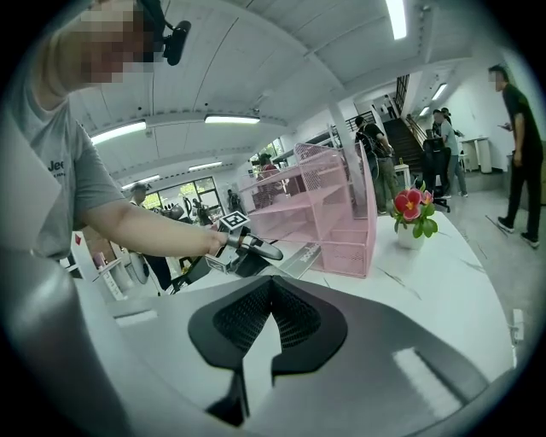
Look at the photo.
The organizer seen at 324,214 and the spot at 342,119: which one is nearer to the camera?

The organizer seen at 324,214 is nearer the lens.

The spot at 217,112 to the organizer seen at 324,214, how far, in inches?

Close to 121.3 inches.

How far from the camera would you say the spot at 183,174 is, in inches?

The depth is 190.1 inches.

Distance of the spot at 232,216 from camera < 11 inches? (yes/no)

no

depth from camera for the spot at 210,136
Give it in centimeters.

Close to 297.8 centimeters.

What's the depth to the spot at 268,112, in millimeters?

I'd say 2735 millimeters.

